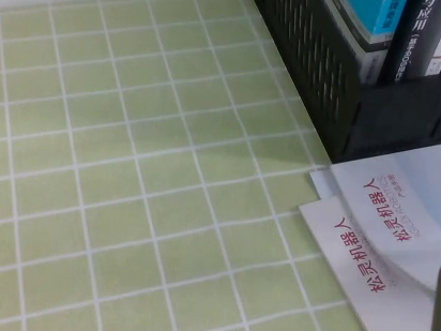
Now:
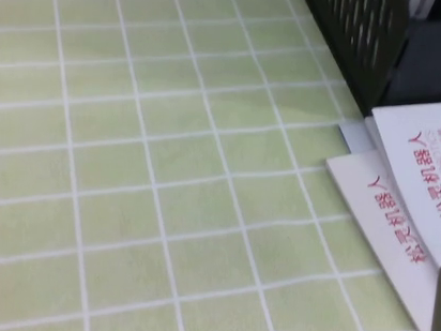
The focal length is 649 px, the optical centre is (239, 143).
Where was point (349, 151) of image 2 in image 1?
[318, 197]
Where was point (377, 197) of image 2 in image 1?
[342, 236]
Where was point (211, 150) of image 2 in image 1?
[201, 202]
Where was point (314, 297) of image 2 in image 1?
[291, 328]
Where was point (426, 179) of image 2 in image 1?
[382, 214]
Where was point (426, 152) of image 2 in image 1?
[380, 194]
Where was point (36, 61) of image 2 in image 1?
[48, 130]
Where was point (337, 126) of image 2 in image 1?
[308, 174]
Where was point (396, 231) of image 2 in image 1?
[359, 265]
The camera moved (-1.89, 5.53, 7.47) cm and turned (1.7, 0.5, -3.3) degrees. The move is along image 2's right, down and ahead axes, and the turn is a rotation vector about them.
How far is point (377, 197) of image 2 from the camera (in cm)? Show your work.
In image 1: (342, 236)
Lens distortion: small
Without the rotation = (342, 236) rotated by (-1.7, -0.5, 3.3) degrees = (331, 261)
Disparity in y = 261 - 197 = 64 px
Pixels from centre = 261 - 143 = 118 px
Depth = (focal length * move down - pixels from centre * move ahead) / disparity = (649 * 5.53 - 118 * 7.47) / 64 = (3588.97 - 881.46) / 64 = 2707.51 / 64 = 42.3 cm
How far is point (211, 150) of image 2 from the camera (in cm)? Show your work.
In image 1: (201, 202)
Lens distortion: small
Without the rotation = (201, 202) rotated by (-1.7, -0.5, 3.3) degrees = (191, 219)
Disparity in y = 219 - 150 = 69 px
Pixels from centre = 219 - 143 = 76 px
Depth = (focal length * move down - pixels from centre * move ahead) / disparity = (649 * 5.53 - 76 * 7.47) / 69 = (3588.97 - 567.72) / 69 = 3021.25 / 69 = 43.8 cm
